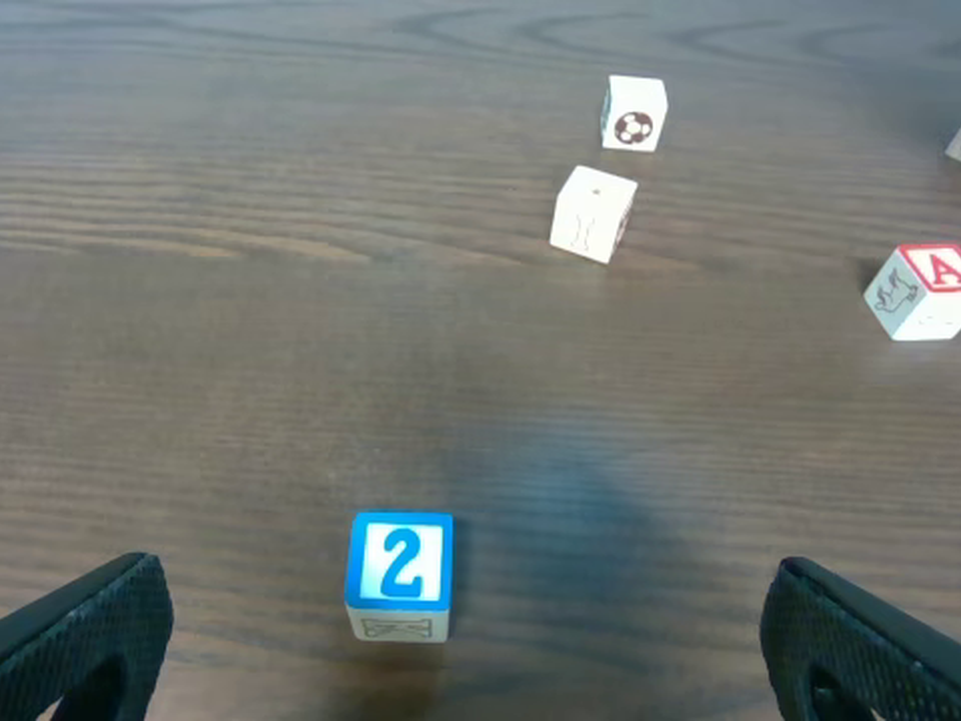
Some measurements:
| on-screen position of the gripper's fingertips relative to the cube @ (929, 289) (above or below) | below |
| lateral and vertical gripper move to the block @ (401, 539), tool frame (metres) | 0.017 left, 0.059 down |
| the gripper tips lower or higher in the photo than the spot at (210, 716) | higher |
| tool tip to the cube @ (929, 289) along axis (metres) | 0.182 |
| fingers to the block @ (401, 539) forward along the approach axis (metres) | 0.077 |
